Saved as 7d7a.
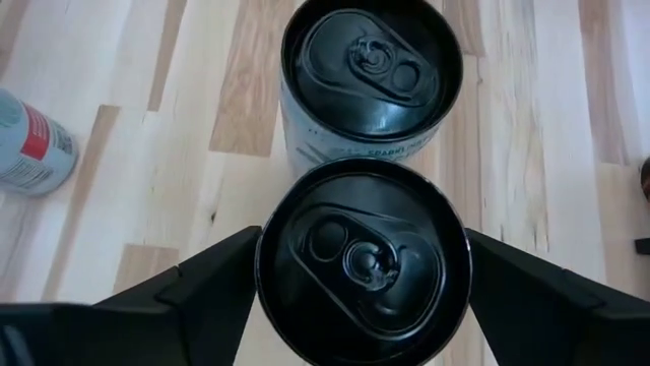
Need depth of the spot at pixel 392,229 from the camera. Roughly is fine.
approx. 9 cm
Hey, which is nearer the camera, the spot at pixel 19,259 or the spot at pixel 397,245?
the spot at pixel 397,245
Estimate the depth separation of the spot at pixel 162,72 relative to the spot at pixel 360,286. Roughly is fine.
approx. 17 cm
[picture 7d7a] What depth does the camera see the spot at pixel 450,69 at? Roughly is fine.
approx. 10 cm
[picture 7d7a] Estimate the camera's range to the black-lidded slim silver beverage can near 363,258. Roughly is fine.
approx. 9 cm
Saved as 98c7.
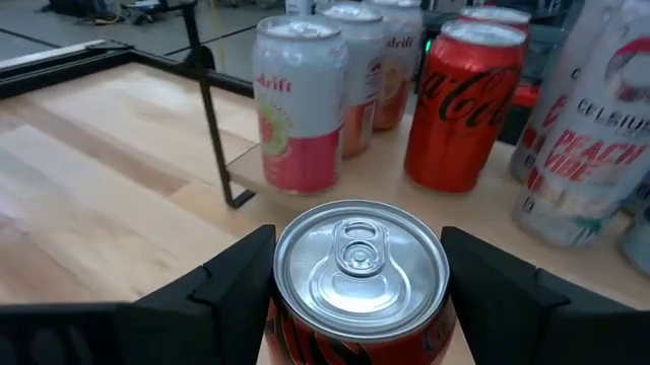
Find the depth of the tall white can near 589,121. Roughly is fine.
approx. 18 cm
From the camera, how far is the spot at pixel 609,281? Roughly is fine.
approx. 22 cm
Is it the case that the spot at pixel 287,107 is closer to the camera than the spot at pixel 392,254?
no
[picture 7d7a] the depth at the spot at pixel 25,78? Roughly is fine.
approx. 25 cm
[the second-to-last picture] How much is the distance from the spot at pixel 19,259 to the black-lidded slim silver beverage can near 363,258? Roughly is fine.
approx. 25 cm
